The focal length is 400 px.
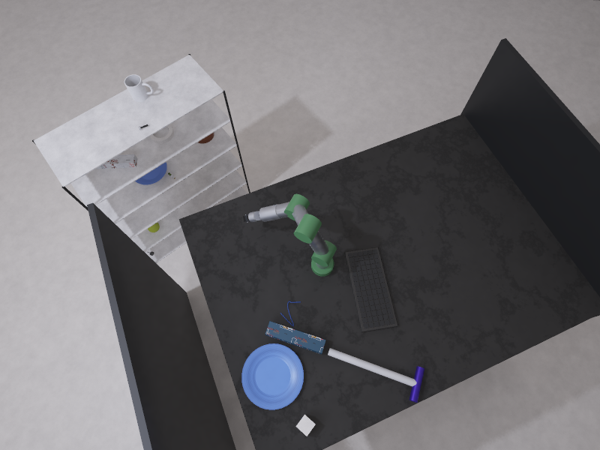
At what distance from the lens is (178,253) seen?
97.01 inches

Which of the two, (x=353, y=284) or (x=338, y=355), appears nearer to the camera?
(x=338, y=355)

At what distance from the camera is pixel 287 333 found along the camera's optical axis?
4.514 ft

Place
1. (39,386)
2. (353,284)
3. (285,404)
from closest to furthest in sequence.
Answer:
(285,404) < (353,284) < (39,386)

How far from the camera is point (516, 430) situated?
2055 millimetres

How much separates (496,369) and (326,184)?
144.7cm

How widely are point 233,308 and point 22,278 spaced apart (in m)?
1.72

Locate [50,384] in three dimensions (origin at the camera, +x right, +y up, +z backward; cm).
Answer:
(-134.7, -86.1, -216.4)

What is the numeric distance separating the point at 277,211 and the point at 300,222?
157 mm

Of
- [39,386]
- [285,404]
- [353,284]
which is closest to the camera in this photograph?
[285,404]

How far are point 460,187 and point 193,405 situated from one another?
137.7 cm

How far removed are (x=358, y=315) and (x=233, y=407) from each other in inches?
42.81

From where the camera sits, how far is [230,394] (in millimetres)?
2135

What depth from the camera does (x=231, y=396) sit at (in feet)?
7.00

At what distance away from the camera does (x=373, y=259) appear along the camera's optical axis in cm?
150.3

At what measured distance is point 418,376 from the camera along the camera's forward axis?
132.7 centimetres

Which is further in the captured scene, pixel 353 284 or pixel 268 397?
pixel 353 284

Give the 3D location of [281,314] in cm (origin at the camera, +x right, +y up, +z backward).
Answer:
(-6.6, -32.1, -143.5)

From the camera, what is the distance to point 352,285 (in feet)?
4.82

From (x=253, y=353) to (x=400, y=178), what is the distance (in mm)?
905

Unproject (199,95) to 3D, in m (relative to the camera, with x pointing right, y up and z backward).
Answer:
(-0.432, 0.554, -1.715)

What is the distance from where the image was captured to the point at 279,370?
135.7 cm

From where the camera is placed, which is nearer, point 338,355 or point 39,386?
point 338,355
